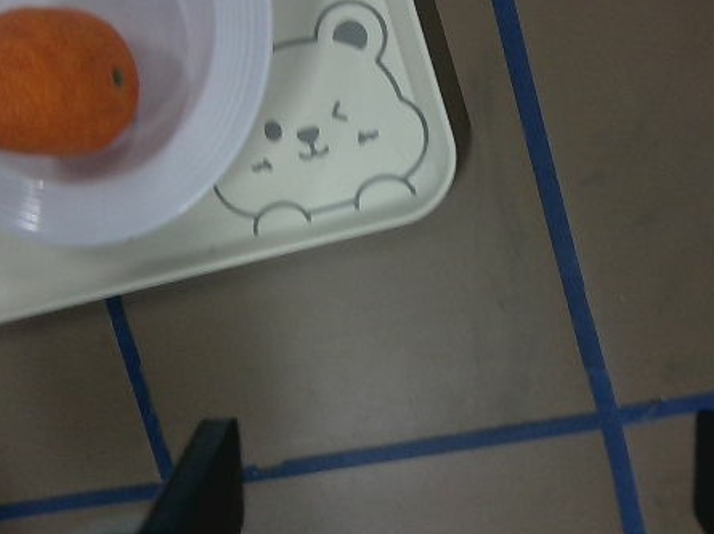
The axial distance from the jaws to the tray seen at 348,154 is 21.2 cm.
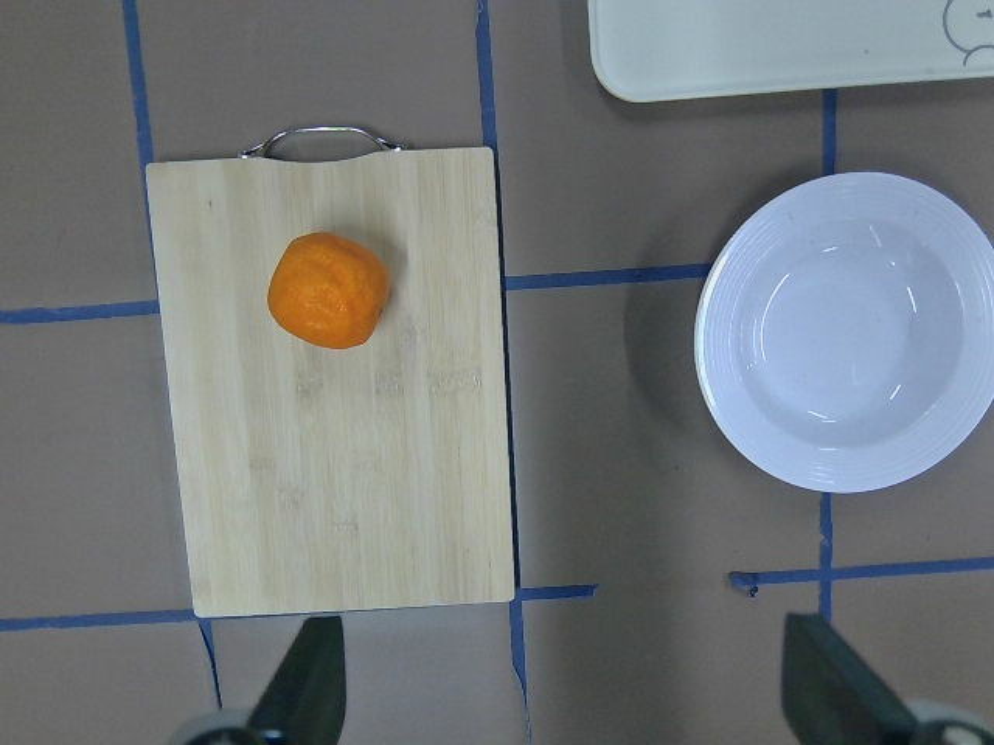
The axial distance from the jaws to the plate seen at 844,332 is 37.4 cm.
